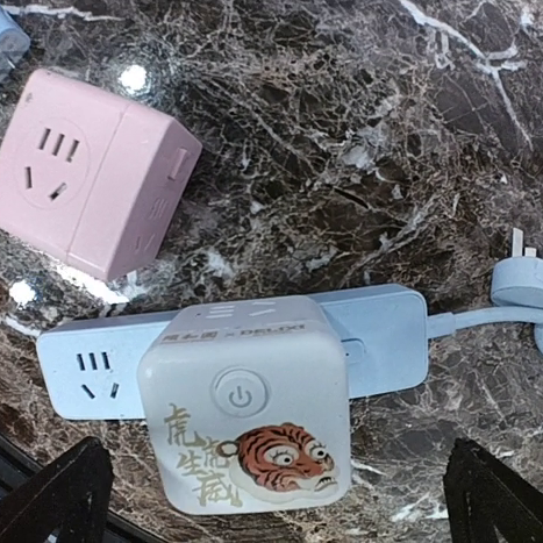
Gust hitting the power strip located at (88, 357) on its outward-facing side: would it move left or right in the photo?
A) left B) right
B) right
Which way should I push the white adapter block located at (249, 431) to get it farther from the power strip located at (88, 357): left or right, from the camera's view?
A) left B) right
B) right
